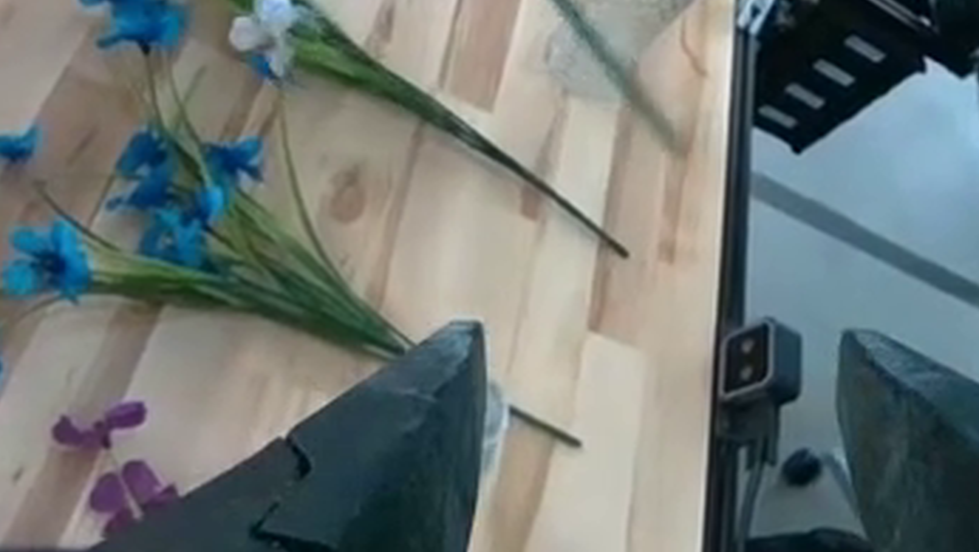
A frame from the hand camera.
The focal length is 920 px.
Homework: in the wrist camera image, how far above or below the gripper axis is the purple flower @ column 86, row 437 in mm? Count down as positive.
157
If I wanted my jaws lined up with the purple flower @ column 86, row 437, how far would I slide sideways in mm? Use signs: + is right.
-218
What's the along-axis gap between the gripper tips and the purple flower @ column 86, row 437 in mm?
222
